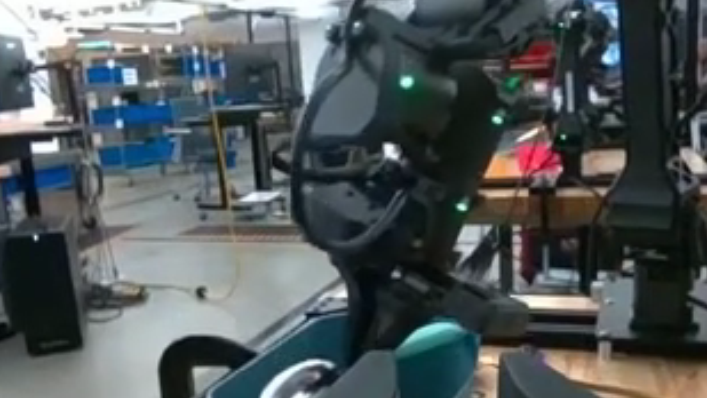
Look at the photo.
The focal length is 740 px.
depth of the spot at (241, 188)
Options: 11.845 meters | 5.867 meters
5.867 meters
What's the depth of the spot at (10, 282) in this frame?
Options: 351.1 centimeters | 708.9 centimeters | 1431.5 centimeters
351.1 centimeters
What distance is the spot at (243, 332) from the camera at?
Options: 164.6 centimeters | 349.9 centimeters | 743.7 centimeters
349.9 centimeters
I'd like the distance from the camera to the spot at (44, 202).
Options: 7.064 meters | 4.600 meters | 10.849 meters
4.600 meters
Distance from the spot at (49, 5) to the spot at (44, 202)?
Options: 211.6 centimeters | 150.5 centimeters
150.5 centimeters
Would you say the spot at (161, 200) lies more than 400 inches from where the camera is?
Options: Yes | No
No
